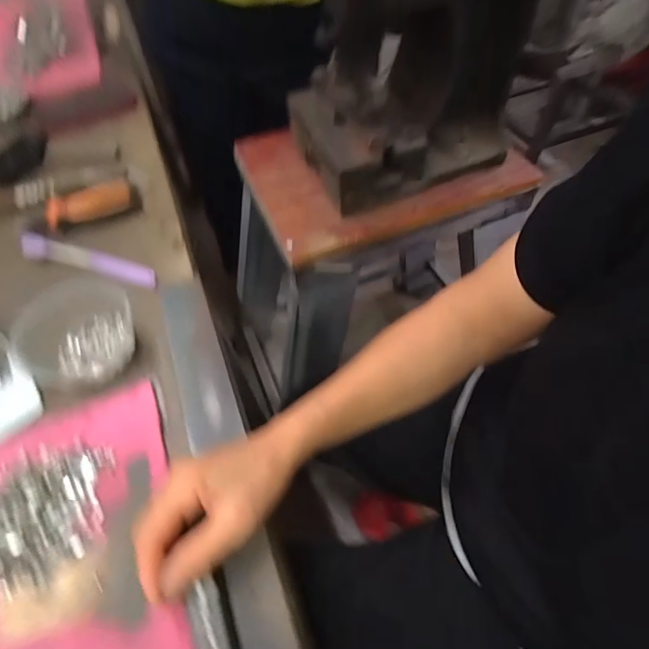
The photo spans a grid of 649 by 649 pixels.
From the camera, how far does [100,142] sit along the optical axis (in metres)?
0.620

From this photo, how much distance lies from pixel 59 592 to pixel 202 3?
766 millimetres

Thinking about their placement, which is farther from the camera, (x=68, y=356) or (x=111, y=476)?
(x=68, y=356)

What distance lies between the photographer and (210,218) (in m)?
0.974

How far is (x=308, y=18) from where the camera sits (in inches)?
23.79

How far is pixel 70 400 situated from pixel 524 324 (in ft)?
1.342

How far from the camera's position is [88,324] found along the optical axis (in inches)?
16.16

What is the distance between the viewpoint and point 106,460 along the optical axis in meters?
0.337

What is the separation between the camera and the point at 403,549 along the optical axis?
449 mm

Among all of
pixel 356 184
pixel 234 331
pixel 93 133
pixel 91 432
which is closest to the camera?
pixel 91 432

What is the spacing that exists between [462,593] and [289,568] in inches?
7.79

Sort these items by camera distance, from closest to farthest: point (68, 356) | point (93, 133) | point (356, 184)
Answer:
point (68, 356) → point (356, 184) → point (93, 133)

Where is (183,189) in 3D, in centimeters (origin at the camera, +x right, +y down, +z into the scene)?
(-32.7, -31.3, 90.8)

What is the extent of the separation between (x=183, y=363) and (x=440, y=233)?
0.416 m

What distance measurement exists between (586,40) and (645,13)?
2.56 inches

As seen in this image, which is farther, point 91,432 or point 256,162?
point 256,162

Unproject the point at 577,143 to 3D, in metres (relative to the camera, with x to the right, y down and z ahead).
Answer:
(0.942, -0.673, 1.463)

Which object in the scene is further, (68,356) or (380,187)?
(380,187)

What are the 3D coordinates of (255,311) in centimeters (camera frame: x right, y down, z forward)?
(-19.0, -3.7, 108.4)

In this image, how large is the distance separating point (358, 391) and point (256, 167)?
0.464 metres

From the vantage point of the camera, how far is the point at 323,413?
32.0 centimetres

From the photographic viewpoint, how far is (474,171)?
58.0 cm

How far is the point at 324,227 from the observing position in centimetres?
57.1
